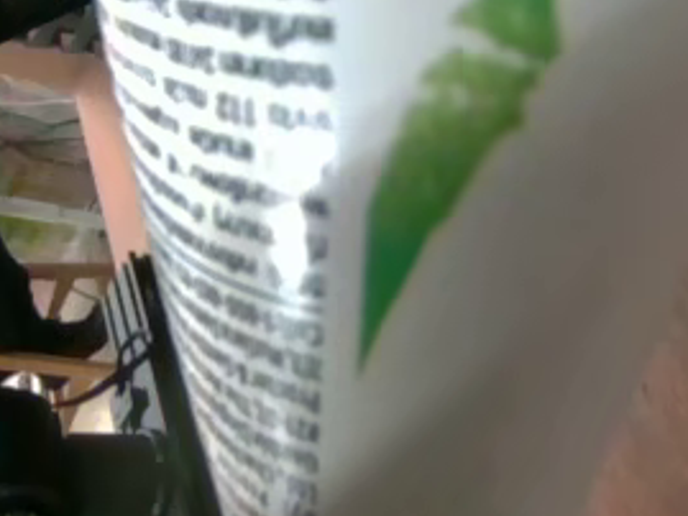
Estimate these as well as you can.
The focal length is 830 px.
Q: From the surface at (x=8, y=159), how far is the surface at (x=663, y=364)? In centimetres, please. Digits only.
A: 246.0
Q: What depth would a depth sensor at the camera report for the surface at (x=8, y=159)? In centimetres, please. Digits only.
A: 248.4
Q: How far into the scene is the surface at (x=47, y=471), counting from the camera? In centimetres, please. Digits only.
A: 49.7
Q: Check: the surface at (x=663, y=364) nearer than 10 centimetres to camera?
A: no
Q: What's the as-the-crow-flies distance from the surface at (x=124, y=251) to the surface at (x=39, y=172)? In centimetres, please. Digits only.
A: 193.2
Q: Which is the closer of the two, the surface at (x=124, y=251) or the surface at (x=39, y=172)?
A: surface at (x=124, y=251)
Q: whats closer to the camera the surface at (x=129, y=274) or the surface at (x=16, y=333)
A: surface at (x=129, y=274)
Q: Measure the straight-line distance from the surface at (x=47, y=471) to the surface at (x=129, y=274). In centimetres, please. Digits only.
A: 22.5
